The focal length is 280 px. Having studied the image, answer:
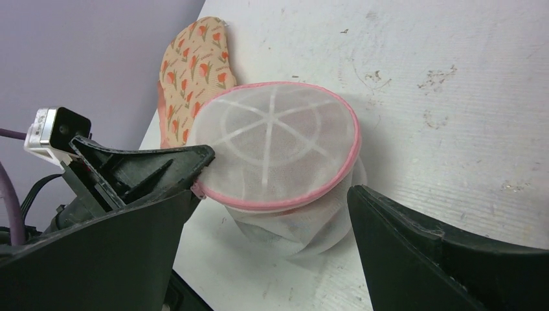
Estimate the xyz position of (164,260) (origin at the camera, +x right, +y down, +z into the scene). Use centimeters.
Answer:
(-4.6, 4.5, 11.9)

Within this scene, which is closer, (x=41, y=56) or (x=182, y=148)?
(x=182, y=148)

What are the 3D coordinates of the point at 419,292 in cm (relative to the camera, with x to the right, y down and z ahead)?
(4.2, 3.9, 7.9)

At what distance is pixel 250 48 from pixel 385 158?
338 millimetres

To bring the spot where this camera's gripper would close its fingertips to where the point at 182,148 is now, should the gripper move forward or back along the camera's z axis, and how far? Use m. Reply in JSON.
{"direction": "forward", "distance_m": 0.085}

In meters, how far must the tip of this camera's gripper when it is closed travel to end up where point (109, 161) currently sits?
0.159

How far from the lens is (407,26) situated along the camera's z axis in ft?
1.096

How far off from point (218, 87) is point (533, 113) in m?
0.390

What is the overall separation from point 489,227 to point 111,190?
307 mm

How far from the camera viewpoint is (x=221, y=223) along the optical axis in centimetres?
41.7

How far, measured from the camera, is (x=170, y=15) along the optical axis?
69.6 cm

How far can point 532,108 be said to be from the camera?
0.235 m

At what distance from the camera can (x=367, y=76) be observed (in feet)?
1.132

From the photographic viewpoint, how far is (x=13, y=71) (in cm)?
51.6

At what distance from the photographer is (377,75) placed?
0.337 meters

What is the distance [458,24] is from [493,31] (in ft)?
0.117

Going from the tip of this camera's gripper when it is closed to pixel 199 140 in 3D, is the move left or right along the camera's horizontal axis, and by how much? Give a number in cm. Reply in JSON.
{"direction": "left", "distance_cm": 6.4}

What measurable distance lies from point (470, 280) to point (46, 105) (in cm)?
71.7

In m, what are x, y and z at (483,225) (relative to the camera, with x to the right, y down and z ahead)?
(0.174, 0.058, 0.230)

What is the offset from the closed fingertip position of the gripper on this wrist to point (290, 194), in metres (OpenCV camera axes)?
(0.016, 0.012, 0.063)

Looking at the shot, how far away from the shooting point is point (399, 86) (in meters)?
0.315

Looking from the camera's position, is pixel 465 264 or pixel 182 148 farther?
pixel 182 148

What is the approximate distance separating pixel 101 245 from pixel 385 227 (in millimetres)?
92

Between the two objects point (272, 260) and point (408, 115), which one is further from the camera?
point (272, 260)

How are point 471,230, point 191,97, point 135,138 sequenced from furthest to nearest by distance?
point 135,138 → point 191,97 → point 471,230

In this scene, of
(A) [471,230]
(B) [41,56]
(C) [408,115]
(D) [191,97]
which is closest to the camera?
(A) [471,230]

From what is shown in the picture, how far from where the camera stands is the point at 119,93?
649 mm
